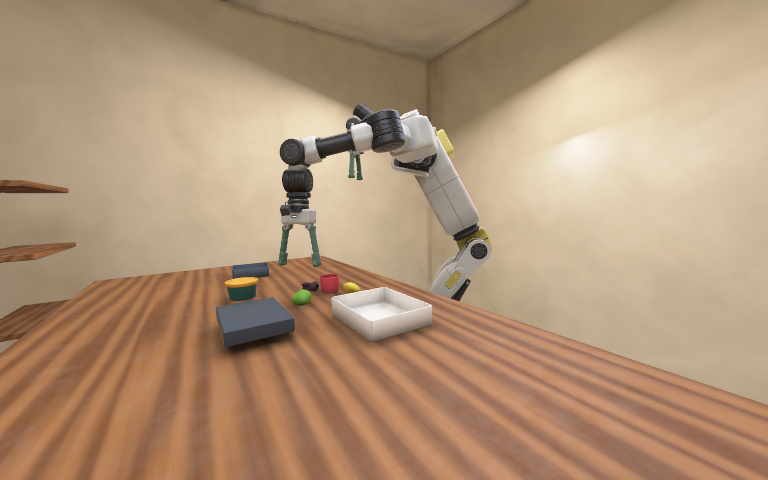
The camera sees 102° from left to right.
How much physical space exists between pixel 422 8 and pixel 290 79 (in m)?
1.150

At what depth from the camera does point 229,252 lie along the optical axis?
92.90 inches

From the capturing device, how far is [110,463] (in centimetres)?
33.1

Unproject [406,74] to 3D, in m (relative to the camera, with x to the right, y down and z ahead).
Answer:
(0.223, -1.644, 3.083)

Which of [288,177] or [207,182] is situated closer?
[288,177]

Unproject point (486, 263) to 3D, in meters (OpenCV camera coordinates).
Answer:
(0.923, 0.212, 2.796)

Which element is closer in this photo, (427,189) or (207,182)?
(427,189)

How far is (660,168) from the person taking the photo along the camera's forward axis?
172.5cm

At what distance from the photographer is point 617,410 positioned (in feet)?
1.297

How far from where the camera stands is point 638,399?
416mm

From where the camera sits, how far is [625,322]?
6.315ft

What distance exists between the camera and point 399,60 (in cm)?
302.7

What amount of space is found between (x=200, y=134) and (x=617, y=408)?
259.5cm

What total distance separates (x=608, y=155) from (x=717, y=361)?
1.239 meters

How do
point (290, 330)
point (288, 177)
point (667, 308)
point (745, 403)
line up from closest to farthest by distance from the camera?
point (745, 403) → point (290, 330) → point (288, 177) → point (667, 308)

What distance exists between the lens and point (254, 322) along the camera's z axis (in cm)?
60.8

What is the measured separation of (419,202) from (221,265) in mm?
1959

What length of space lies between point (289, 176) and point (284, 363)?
1.859 feet

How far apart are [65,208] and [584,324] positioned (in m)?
3.387

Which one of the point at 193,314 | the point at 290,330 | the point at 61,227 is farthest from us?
the point at 61,227

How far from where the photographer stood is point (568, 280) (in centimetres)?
219.7

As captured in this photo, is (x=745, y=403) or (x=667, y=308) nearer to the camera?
(x=745, y=403)

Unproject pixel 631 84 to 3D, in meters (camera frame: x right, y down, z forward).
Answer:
(1.439, -0.904, 1.805)
